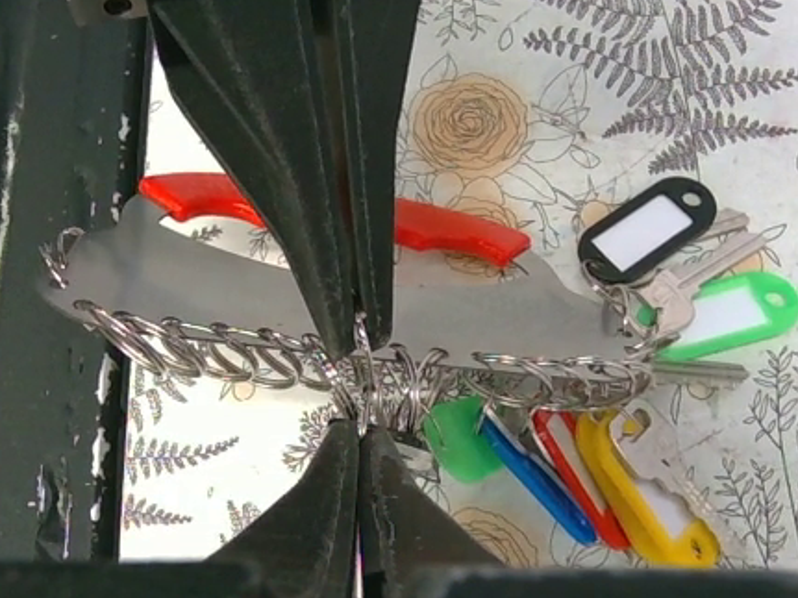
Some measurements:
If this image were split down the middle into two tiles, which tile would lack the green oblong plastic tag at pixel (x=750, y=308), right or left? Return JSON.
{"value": "left"}
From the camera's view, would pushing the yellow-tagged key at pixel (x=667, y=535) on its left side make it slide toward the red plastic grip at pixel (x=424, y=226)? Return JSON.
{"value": "no"}
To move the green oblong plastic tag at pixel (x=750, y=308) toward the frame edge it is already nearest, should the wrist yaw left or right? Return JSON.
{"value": "left"}
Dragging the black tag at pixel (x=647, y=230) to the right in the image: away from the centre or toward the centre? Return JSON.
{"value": "away from the centre"}
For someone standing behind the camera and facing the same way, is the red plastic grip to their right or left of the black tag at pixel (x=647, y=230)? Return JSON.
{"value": "left"}
